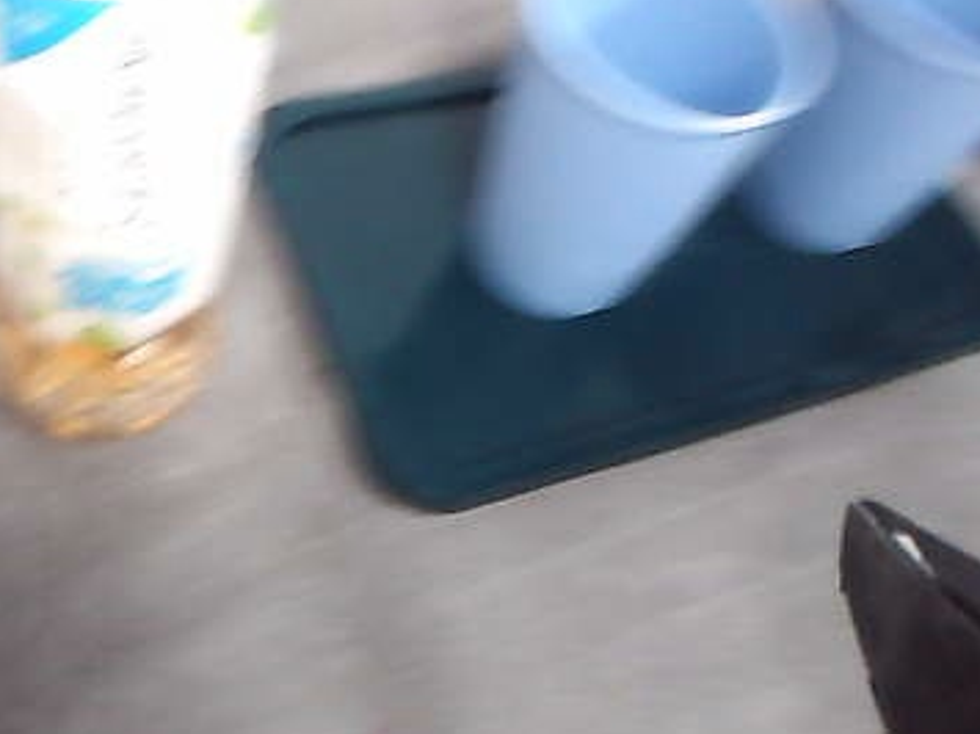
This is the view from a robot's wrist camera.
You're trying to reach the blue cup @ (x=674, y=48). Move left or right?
right
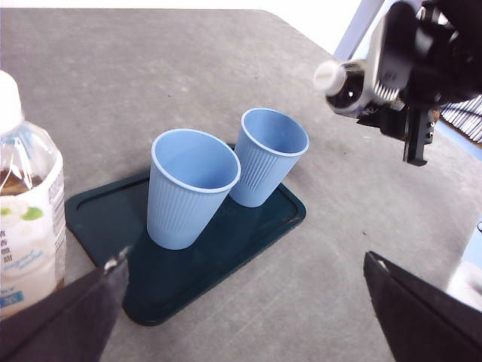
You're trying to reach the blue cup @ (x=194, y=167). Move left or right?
left
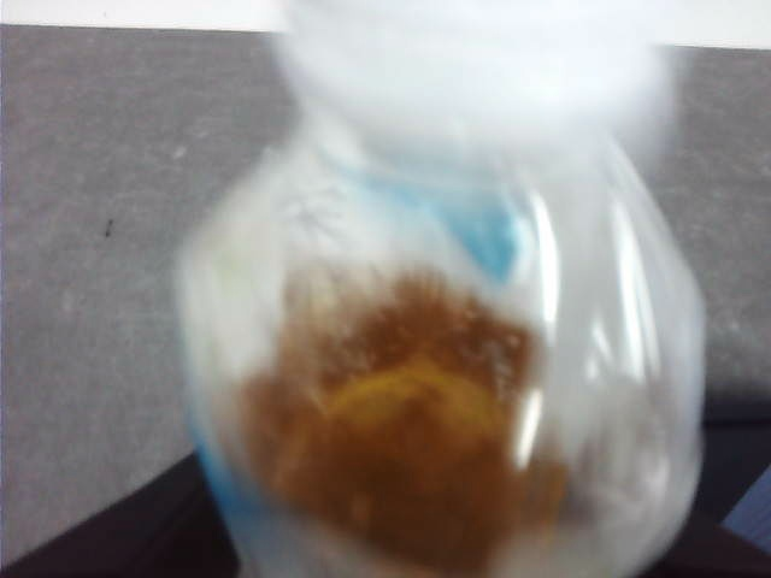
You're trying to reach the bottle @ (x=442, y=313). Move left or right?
right
